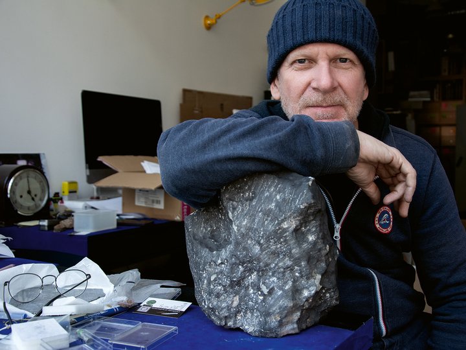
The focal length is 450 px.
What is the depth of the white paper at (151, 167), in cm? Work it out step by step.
Opposite edges: (141, 165), (159, 165)
True size across the line of sight ≈ 9.2 cm
Size in pixels = 159 − 141 = 18 px
Depth = focal length × true size / size in pixels = 450 × 9.2 / 18 = 230.0 cm
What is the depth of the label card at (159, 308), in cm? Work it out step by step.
Opposite edges: (134, 312), (191, 303)
True size across the line of sight ≈ 10.6 cm
Size in pixels = √((191 − 134)² + (312 − 303)²) = 58 px
Depth = focal length × true size / size in pixels = 450 × 10.6 / 58 = 82.2 cm
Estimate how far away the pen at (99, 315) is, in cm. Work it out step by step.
Opposite edges: (70, 322), (128, 308)
True size across the line of sight ≈ 10.5 cm
Size in pixels = √((128 − 70)² + (322 − 308)²) = 60 px
Depth = focal length × true size / size in pixels = 450 × 10.5 / 60 = 78.8 cm
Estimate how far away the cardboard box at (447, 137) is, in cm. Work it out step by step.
Opposite edges: (448, 126), (448, 146)
True size across the line of sight ≈ 25.0 cm
Size in pixels = 146 − 126 = 20 px
Depth = focal length × true size / size in pixels = 450 × 25.0 / 20 = 562.5 cm
